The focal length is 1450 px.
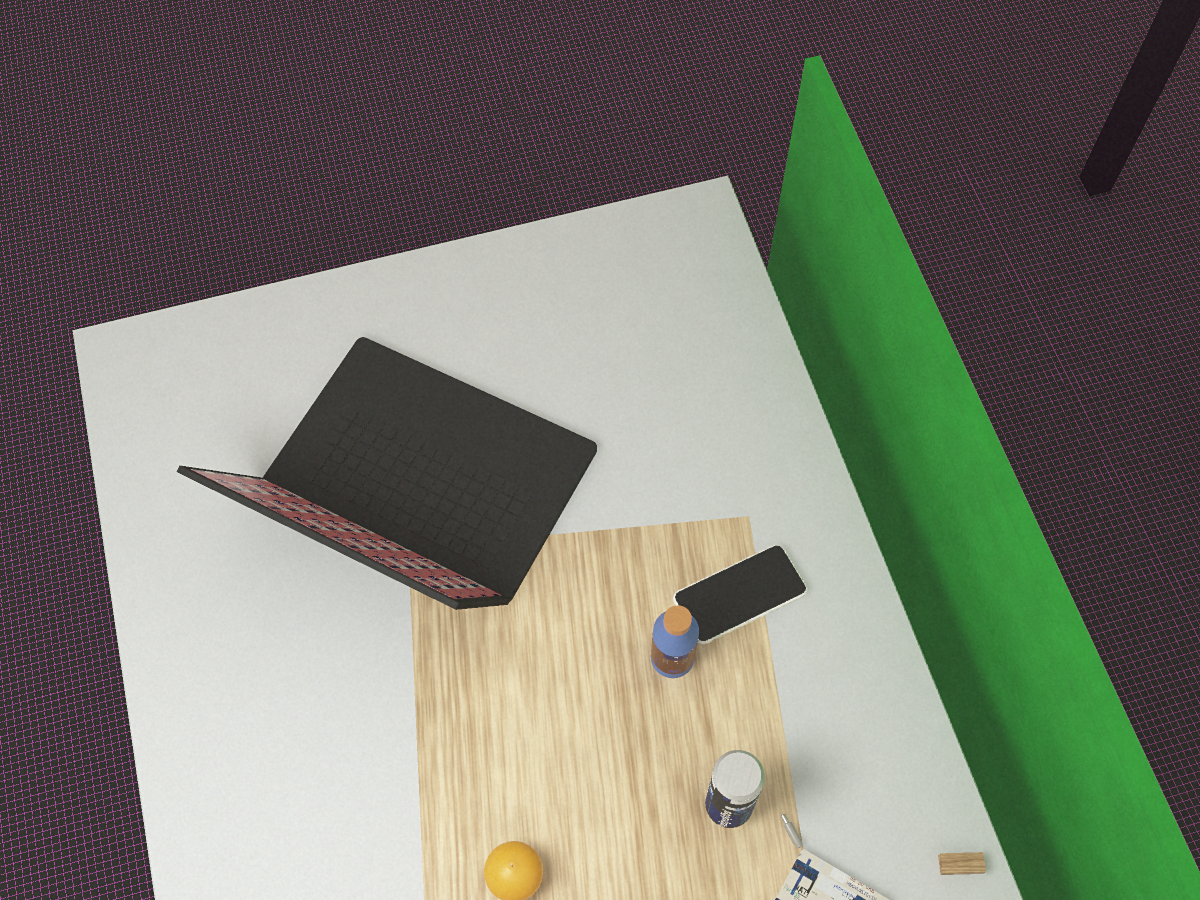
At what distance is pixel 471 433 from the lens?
70.69 inches

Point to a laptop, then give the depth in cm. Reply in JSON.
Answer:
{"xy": [419, 478], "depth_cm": 176.8}

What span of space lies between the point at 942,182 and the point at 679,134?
0.528 metres

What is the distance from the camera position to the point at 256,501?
1.550 metres

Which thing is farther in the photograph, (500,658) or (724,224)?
(724,224)

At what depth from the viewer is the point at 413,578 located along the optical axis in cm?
151.1

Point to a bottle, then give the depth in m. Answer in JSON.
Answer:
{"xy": [674, 642], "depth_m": 1.576}

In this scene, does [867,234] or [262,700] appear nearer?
[262,700]

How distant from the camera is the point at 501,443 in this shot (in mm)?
1789

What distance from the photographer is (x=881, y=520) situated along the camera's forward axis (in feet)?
6.594

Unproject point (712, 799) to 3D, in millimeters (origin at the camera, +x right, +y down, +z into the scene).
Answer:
(119, 369, 1527)

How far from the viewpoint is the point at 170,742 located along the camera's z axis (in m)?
1.632

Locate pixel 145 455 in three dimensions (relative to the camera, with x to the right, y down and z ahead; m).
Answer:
(-0.564, 0.007, 1.796)

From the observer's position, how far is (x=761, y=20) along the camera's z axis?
3040mm

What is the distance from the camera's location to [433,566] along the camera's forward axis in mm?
1669

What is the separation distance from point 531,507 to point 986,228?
4.686 feet

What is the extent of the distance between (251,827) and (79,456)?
47.24 inches

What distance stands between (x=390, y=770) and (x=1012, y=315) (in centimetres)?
160.6
